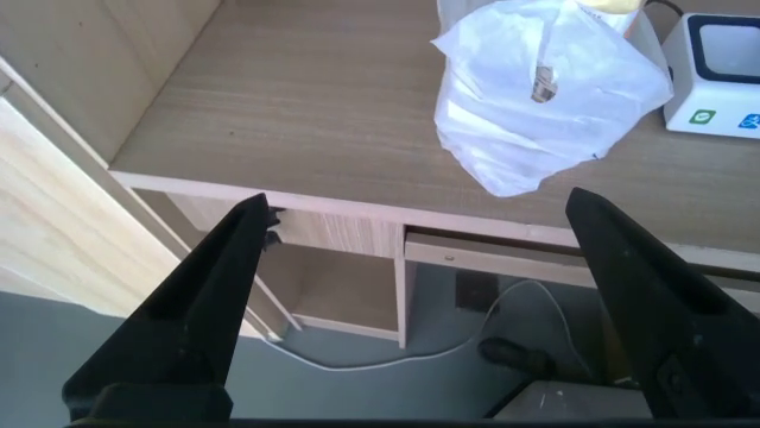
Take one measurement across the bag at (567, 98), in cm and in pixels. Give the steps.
True size ≈ 18.8 cm
Opposite edges: (438, 98), (670, 98)
Size in pixels = 670 - 438 = 232 px
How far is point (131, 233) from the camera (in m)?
0.516
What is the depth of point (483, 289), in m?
1.062
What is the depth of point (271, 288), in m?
0.794
